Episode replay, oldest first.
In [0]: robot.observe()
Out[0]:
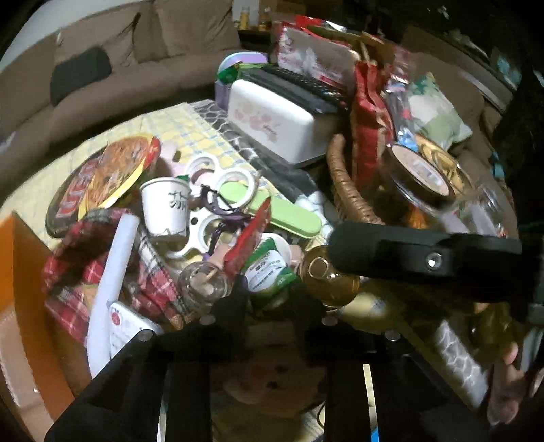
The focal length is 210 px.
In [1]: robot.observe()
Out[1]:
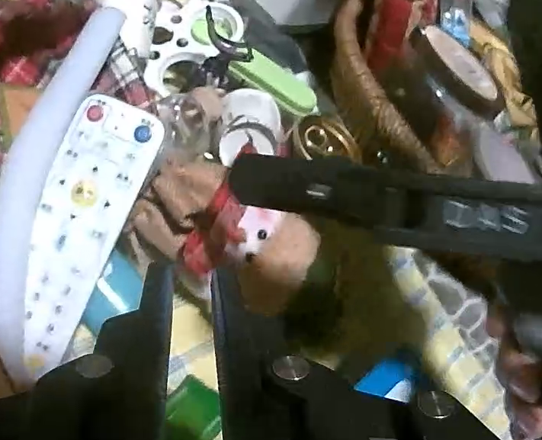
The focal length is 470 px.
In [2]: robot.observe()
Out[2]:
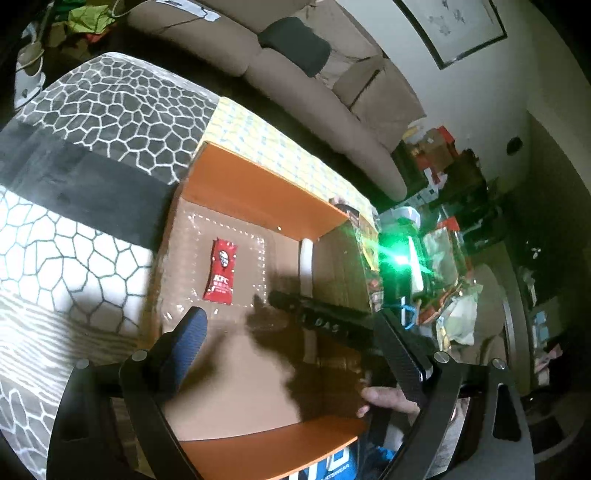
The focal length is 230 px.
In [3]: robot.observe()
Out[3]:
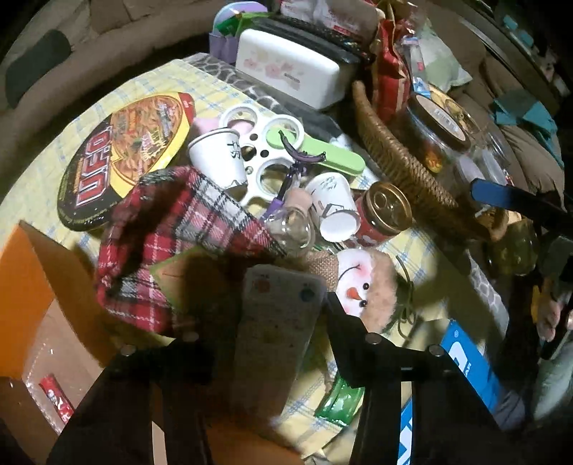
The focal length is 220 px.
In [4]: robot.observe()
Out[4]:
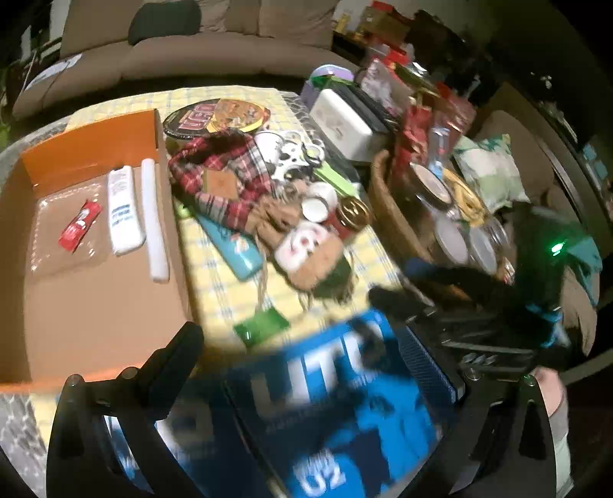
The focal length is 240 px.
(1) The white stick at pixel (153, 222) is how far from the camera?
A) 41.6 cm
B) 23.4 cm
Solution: B) 23.4 cm
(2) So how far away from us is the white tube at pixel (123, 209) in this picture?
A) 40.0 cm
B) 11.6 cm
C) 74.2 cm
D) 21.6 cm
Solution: D) 21.6 cm
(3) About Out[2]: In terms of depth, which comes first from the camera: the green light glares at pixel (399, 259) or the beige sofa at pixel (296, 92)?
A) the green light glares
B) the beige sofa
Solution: A) the green light glares
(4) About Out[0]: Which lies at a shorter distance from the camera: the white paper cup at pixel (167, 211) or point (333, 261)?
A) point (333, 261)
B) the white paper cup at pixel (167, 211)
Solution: A) point (333, 261)
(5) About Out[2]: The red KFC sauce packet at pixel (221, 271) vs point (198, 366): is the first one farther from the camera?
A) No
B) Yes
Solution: B) Yes
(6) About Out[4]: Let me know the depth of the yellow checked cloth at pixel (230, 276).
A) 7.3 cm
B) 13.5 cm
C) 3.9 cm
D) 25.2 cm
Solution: D) 25.2 cm
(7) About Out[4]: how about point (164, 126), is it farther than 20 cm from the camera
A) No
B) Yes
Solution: B) Yes
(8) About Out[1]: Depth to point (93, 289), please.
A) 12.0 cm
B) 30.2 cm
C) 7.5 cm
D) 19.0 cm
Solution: D) 19.0 cm
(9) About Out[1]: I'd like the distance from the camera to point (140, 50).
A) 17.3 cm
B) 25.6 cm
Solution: B) 25.6 cm
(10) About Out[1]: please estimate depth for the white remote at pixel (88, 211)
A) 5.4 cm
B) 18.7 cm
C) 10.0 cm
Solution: B) 18.7 cm
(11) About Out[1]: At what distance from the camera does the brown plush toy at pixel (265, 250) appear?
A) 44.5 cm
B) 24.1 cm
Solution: B) 24.1 cm
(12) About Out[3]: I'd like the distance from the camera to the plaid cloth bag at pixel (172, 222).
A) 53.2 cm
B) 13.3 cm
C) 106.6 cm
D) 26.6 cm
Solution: B) 13.3 cm
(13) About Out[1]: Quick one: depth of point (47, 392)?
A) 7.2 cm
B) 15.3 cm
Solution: A) 7.2 cm
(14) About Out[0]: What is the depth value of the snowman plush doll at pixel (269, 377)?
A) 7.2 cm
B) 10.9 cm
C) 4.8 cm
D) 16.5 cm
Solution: B) 10.9 cm
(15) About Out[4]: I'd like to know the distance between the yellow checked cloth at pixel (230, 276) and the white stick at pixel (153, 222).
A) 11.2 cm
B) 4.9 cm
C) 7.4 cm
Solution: A) 11.2 cm
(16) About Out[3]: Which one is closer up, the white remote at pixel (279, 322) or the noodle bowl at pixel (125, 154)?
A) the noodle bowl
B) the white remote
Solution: B) the white remote
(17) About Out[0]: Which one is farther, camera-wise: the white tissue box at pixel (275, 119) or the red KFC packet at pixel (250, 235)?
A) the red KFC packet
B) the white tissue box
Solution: B) the white tissue box
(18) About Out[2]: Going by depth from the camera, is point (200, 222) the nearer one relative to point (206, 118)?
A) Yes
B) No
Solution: A) Yes
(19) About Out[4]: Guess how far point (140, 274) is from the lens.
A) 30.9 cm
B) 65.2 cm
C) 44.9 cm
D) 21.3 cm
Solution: D) 21.3 cm
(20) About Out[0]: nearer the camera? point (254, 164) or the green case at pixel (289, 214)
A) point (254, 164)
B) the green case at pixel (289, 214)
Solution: B) the green case at pixel (289, 214)
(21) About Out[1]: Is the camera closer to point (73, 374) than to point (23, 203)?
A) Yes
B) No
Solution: A) Yes
